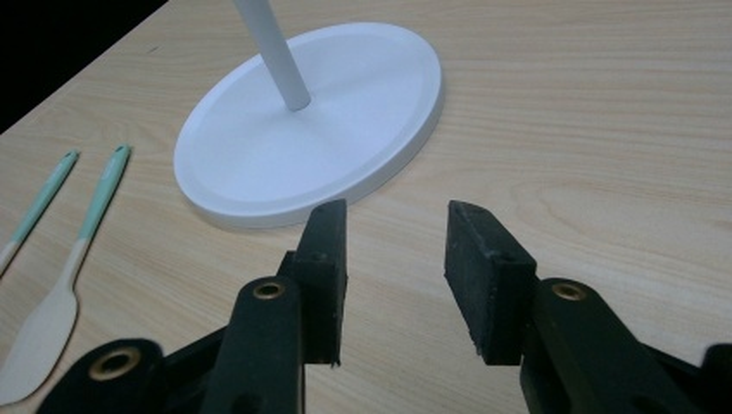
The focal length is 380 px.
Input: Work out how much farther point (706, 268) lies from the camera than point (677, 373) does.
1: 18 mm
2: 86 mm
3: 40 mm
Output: 2: 86 mm
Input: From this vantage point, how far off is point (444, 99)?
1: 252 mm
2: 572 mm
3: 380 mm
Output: 1: 252 mm
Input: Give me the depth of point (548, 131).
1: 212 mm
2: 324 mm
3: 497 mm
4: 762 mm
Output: 1: 212 mm
